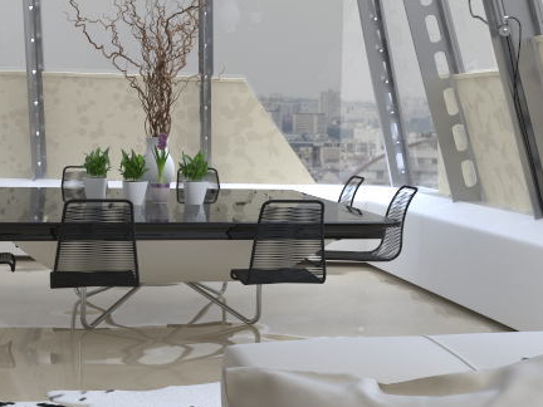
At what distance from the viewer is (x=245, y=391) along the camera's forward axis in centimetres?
186

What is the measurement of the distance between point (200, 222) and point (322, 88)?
14.7 feet

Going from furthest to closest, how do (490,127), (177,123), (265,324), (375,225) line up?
(177,123) → (490,127) → (265,324) → (375,225)

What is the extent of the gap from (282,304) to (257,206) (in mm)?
1034

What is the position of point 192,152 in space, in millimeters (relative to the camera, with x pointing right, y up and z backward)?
(-734, 486, -10698)

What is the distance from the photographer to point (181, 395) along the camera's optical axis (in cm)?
545

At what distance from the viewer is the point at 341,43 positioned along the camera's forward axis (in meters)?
10.3

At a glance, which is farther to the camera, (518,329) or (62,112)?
(62,112)

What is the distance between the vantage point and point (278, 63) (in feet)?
34.2

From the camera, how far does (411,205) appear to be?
922 cm

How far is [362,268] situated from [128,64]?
287 centimetres

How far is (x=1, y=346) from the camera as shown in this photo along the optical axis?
6.64 m

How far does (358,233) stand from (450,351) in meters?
4.14

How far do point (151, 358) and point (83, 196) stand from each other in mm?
2085

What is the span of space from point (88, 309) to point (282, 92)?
11.3 feet

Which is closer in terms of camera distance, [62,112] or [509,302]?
[509,302]

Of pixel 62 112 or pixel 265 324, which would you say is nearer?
pixel 265 324

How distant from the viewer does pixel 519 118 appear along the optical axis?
7.15m

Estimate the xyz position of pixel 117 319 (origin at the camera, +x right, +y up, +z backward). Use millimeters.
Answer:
(-995, -755, -7510)

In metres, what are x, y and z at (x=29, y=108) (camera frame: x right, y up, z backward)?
(-2.17, 0.87, -10.38)

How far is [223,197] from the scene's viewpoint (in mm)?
8220

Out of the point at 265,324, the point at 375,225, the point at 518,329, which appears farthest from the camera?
the point at 265,324

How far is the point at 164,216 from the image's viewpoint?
655 cm
